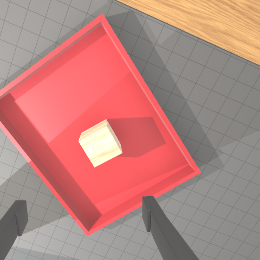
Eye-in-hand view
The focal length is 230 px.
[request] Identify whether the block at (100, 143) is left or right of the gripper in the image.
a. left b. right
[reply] b.
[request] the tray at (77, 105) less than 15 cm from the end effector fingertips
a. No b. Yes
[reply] a.
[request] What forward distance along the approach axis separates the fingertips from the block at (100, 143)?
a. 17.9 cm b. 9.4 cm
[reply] a.
